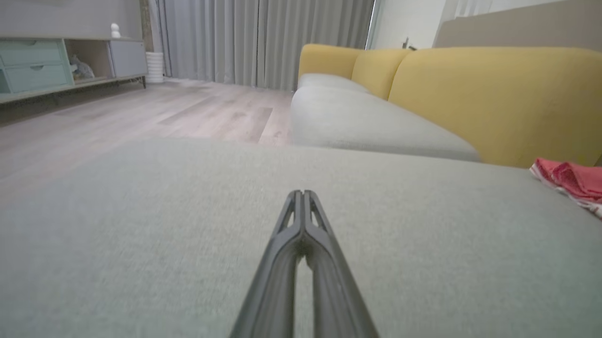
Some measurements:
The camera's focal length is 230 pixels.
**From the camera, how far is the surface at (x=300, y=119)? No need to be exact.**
102 cm

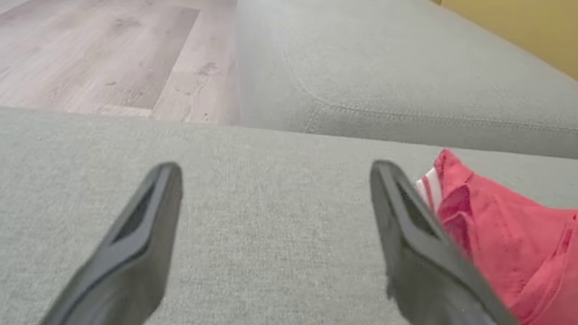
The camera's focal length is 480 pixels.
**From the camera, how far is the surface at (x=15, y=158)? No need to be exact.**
31 cm

